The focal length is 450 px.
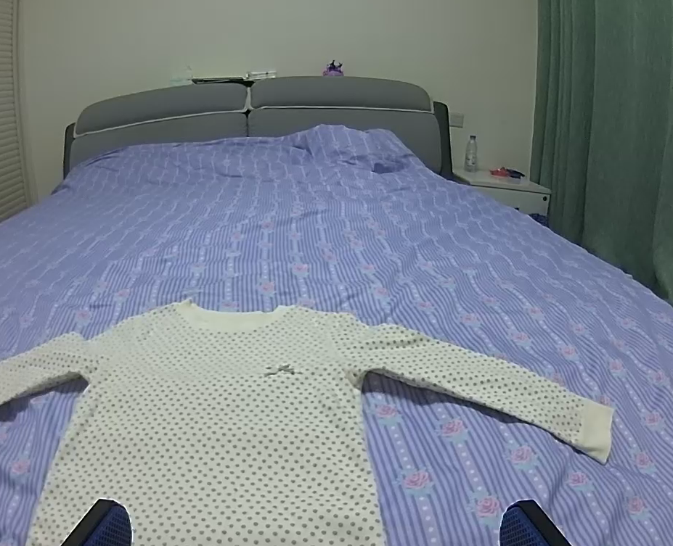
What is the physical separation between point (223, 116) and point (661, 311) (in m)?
1.89

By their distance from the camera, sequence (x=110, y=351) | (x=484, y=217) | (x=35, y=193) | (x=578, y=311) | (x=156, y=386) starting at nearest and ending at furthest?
(x=156, y=386) → (x=110, y=351) → (x=578, y=311) → (x=484, y=217) → (x=35, y=193)

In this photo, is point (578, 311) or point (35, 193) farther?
point (35, 193)

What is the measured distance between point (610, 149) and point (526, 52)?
2.932 feet

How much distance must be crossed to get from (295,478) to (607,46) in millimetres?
2012

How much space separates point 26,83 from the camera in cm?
195.2

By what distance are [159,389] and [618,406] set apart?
1.562 feet

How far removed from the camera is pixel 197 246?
73.0 cm

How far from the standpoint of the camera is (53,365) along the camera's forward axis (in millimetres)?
411

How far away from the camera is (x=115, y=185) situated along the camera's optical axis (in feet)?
4.84

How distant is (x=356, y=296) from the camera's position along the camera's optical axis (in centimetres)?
58.4

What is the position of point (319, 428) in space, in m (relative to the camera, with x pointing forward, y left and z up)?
(0.363, 0.015, -0.132)

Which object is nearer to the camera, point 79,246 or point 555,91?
point 79,246

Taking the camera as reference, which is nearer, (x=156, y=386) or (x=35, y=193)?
(x=156, y=386)

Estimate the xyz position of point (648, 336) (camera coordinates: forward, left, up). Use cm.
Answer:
(50.6, -43.4, -6.2)

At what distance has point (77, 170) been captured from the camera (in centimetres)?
171.8

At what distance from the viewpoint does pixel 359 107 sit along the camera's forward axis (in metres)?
2.02

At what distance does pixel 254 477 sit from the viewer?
318mm

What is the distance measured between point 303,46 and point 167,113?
76.3cm

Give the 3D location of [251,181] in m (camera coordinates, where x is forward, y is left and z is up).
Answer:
(1.300, 0.247, 0.278)

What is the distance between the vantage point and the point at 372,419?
38.3 cm

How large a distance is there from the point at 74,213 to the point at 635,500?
4.393 feet

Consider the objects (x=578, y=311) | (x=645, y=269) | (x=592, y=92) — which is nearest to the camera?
(x=578, y=311)
